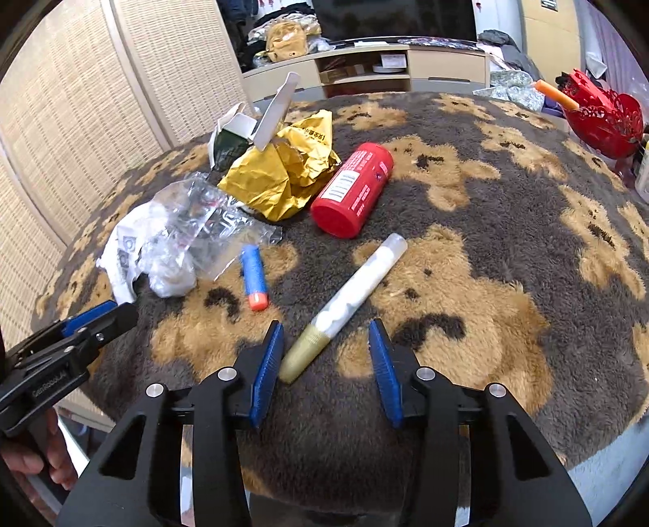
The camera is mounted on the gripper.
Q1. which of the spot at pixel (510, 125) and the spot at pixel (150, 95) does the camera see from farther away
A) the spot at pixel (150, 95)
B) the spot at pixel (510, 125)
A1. A

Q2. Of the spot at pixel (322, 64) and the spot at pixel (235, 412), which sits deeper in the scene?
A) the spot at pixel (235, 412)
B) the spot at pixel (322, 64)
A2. B

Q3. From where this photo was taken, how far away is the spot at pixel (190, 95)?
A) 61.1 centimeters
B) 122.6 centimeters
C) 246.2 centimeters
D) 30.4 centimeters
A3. A

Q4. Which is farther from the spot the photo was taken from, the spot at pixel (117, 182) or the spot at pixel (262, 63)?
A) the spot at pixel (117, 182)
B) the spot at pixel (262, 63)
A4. B

